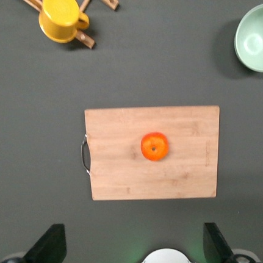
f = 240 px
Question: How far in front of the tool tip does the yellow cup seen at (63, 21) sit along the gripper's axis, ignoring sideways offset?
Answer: 303 mm forward.

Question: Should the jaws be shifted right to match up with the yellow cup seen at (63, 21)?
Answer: No.

